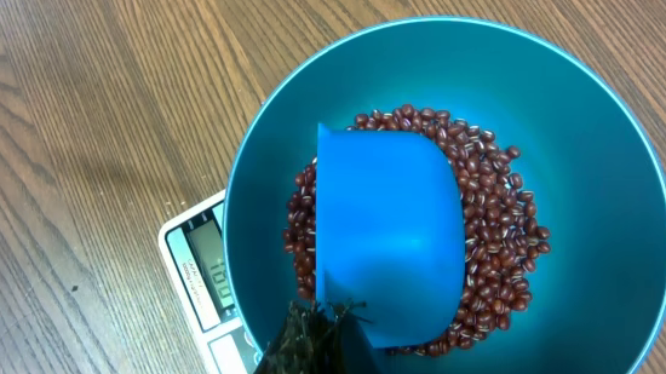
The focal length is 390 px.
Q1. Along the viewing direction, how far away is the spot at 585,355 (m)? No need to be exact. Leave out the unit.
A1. 0.15

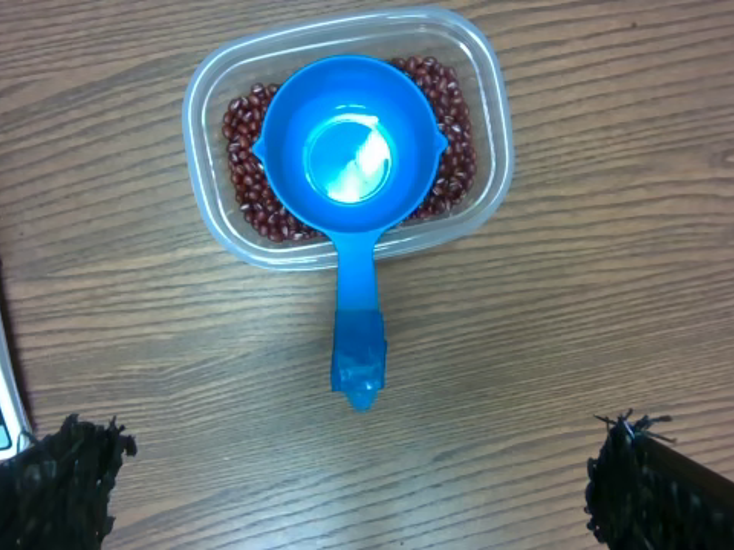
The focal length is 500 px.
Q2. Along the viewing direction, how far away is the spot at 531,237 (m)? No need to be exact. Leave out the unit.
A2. 0.32

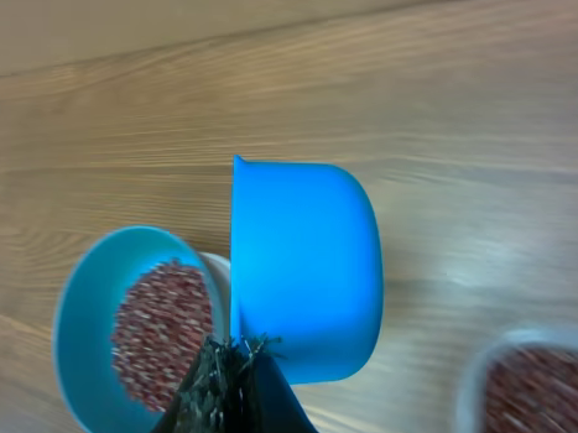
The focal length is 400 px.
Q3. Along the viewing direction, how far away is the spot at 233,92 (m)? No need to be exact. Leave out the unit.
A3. 0.44

